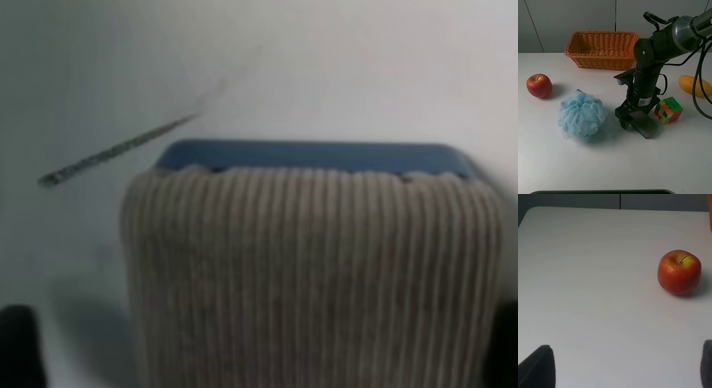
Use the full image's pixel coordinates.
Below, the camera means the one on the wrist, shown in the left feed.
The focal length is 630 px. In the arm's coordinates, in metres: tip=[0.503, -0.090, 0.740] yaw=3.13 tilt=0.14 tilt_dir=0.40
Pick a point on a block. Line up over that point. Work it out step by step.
Block: pixel (313, 286)
Going straight down, the gripper lands at: (260, 320)
Error right in the picture ≈ 0.009 m
Error up in the picture ≈ 0.021 m
Picture right, in the arm's axes = (cos(yaw), sin(yaw)) = (cos(3.13), sin(3.13)) = (-1.000, 0.012)
Picture up, in the arm's axes = (-sin(yaw), cos(yaw)) = (-0.012, -1.000)
Move = error right · picture right + error up · picture up = 0.009 · (-1.000, 0.012) + 0.021 · (-0.012, -1.000) = (-0.009, -0.021) m
New position = tip + move = (0.503, -0.090) + (-0.009, -0.021) = (0.494, -0.111) m
Distance to move = √((-0.009)² + (-0.021)²) = 0.023 m
Lined up to begin with (within 0.02 m)? 0.023 ≥ 0.02, so no
